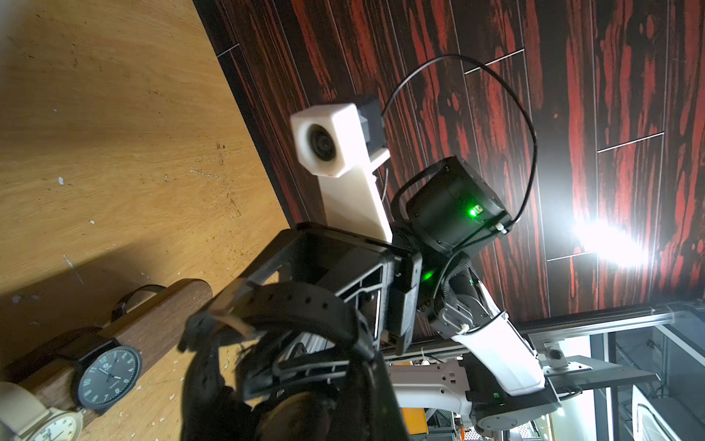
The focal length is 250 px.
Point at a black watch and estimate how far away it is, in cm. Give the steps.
Location: (106, 363)
Endpoints: (82, 335), (121, 398)
Size in the image = √((121 − 82)² + (398 − 335)²) = 74 px
Actual size ≈ 5.7 cm
Distance from the camera = focal length × actual size ÷ size in the image = 250 × 5.7 ÷ 74 = 19.3 cm
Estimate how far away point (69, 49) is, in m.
0.290
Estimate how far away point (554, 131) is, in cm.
52.4
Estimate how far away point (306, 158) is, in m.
0.128
